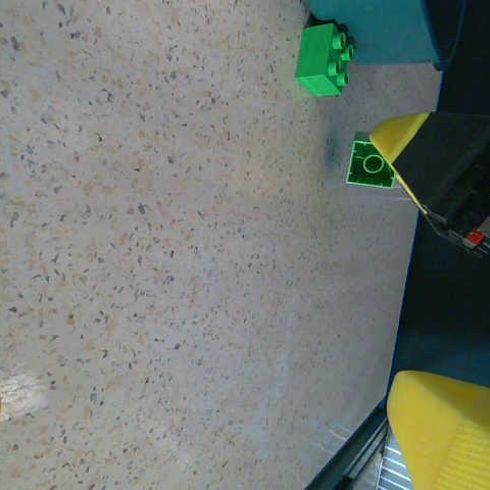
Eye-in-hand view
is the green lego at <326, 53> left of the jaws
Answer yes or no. no
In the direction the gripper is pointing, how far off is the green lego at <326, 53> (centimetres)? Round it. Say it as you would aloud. twenty centimetres
